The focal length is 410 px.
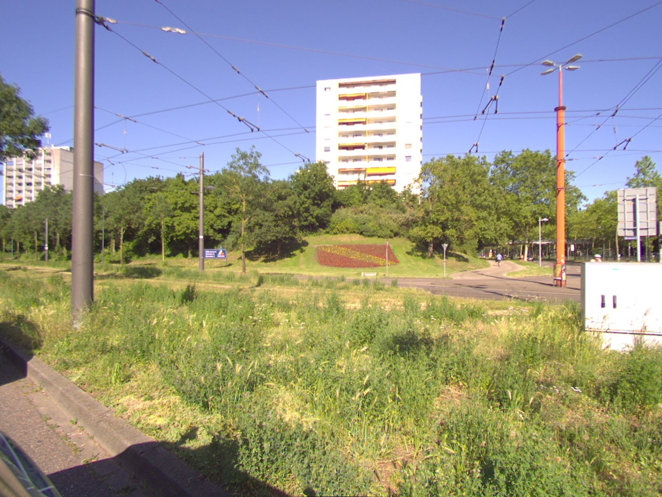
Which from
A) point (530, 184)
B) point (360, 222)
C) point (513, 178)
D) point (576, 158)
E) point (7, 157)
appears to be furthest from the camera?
point (513, 178)

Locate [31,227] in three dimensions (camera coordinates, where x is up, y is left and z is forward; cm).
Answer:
(284, 4146, 5818)

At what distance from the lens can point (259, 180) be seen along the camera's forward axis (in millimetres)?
27291

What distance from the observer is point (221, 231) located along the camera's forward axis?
207 ft

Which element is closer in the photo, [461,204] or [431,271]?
[431,271]

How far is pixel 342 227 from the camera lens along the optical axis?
5386 centimetres

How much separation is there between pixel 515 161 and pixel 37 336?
76.4m

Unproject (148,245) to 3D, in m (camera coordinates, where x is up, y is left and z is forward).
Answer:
(0.50, 28.25, 64.53)

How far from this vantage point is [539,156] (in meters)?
68.3

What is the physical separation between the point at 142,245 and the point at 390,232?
44.9m

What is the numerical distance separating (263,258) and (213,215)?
11.0 m

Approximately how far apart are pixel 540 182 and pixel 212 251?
196 ft

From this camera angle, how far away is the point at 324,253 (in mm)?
48331

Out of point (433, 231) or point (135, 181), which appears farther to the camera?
point (135, 181)

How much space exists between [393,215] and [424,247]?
7.62m

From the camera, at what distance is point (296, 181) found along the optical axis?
172 ft

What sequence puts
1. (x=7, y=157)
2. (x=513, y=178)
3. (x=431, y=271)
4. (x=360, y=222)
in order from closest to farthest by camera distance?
(x=7, y=157)
(x=431, y=271)
(x=360, y=222)
(x=513, y=178)

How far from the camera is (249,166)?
24173mm

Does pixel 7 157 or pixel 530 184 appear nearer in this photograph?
pixel 7 157

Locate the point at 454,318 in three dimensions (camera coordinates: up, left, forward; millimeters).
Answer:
(-1426, -2582, 8600)

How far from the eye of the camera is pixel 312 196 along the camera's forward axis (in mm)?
51877

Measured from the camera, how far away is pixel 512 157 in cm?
7256

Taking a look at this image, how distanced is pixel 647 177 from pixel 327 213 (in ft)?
136
